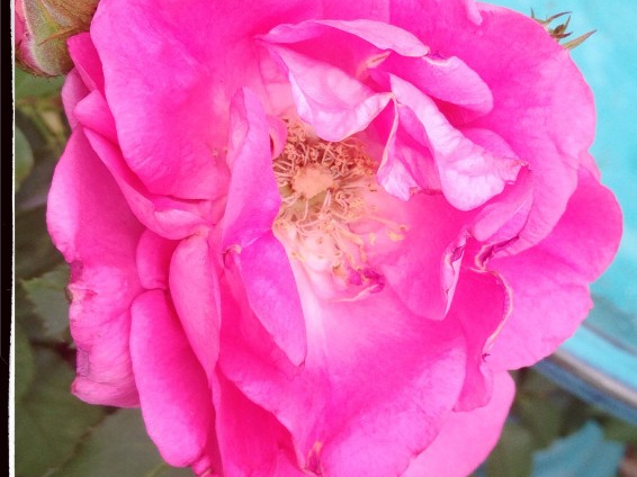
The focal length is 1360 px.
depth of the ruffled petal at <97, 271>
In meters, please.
0.163 m.
